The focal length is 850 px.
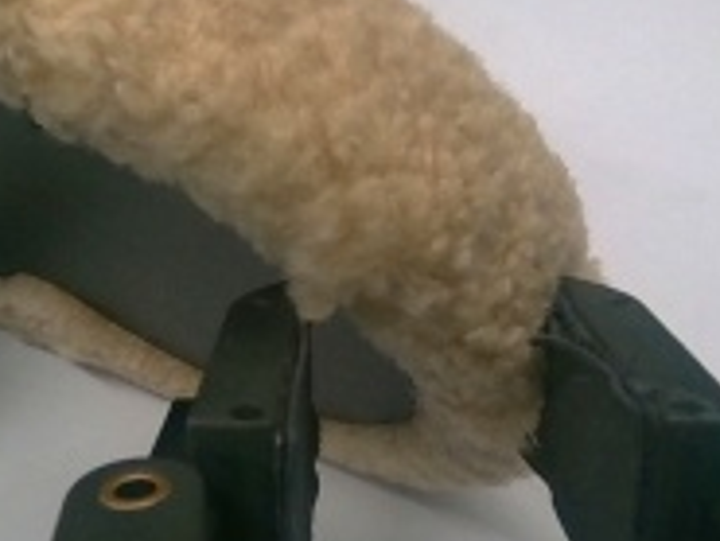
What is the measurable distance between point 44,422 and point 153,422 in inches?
0.98

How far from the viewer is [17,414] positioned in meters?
0.19

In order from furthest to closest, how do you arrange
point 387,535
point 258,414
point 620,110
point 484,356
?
point 620,110 → point 387,535 → point 484,356 → point 258,414

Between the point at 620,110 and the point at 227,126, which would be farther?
the point at 620,110

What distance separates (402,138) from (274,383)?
27mm

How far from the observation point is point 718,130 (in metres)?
0.26

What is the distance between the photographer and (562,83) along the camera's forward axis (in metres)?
0.28

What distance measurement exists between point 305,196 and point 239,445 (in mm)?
25

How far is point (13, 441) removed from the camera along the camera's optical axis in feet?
0.61

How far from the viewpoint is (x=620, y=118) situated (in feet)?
0.86

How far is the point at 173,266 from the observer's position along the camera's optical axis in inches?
5.77

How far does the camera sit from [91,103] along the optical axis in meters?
0.10

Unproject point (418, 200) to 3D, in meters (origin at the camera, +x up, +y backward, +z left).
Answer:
(0.007, -0.086, -0.006)

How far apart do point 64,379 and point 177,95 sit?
123 mm

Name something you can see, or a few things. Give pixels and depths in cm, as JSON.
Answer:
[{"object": "fleece", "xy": [157, 44], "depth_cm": 9.4}]

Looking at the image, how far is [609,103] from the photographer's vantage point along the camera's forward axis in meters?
0.27

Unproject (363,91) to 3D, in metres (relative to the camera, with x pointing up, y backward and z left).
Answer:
(0.018, -0.084, 0.000)

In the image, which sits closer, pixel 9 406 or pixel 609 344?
pixel 609 344
